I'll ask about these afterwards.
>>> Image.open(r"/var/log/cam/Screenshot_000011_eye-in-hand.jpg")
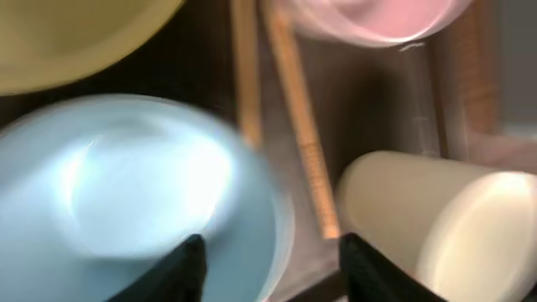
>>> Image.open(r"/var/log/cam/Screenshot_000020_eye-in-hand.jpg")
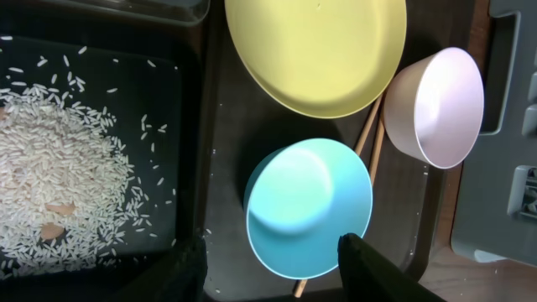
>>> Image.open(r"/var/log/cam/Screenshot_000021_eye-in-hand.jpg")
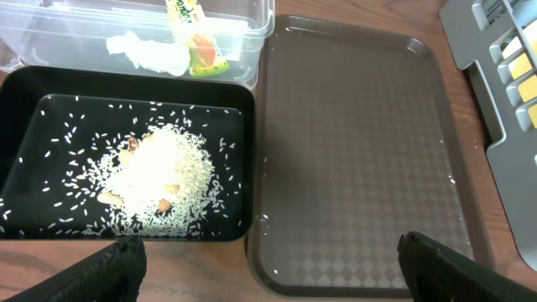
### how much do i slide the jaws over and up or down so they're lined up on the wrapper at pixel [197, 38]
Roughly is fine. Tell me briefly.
It needs 84mm to the left and 52mm up.

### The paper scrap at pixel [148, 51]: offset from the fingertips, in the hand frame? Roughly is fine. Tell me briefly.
150mm to the left, 36mm up and 281mm forward to reach the paper scrap at pixel [148, 51].

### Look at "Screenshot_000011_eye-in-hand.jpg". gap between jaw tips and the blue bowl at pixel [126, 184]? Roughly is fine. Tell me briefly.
Something like 87mm.

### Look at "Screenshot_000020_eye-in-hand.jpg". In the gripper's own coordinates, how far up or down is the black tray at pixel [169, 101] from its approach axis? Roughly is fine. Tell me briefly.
The black tray at pixel [169, 101] is 13mm up.

